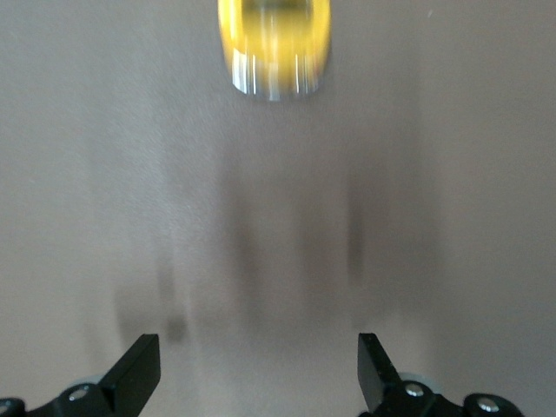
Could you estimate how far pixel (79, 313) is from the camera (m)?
Roughly 0.154m.
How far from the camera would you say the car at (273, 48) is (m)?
Roughly 0.145m.
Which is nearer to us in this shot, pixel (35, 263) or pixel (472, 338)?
Pixel (35, 263).
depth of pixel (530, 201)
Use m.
Roughly 0.169m.
